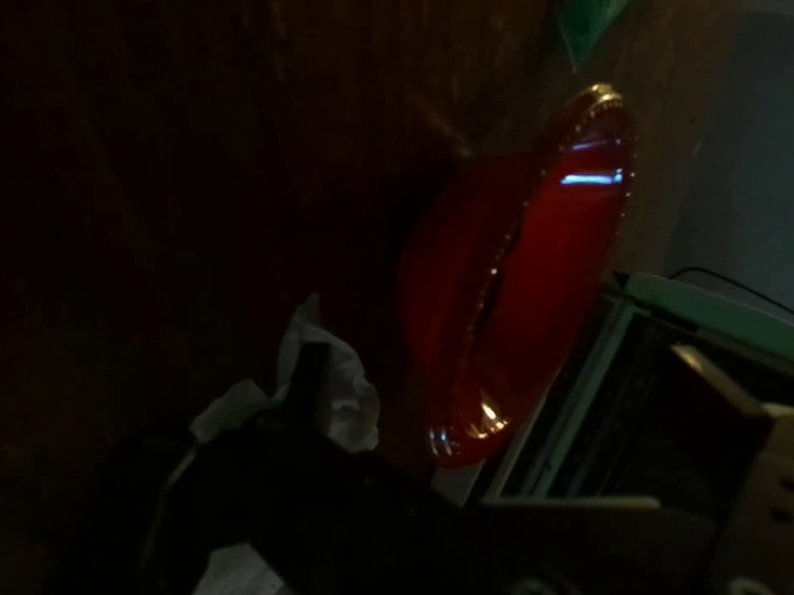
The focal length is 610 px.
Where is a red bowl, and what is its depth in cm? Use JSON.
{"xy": [499, 319], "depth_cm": 27.7}
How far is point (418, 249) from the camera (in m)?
0.20
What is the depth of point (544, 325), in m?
0.28
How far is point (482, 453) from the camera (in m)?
0.23
